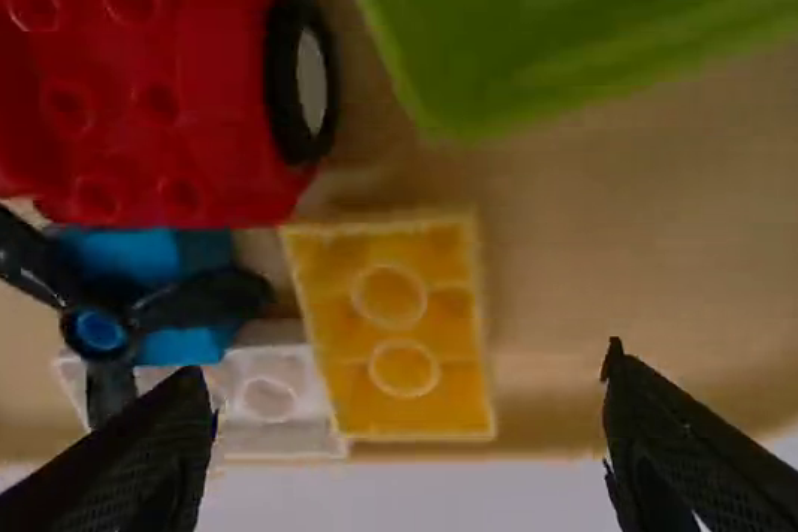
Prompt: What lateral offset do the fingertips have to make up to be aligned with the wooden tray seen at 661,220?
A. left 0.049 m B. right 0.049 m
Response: B

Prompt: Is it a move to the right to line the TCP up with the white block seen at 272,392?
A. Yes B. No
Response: B

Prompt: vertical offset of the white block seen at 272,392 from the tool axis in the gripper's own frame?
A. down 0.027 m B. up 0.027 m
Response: A

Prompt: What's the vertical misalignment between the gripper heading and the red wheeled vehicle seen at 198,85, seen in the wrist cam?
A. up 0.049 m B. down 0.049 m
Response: A

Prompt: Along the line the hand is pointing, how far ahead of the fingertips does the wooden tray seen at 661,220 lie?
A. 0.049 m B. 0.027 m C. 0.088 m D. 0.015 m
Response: B

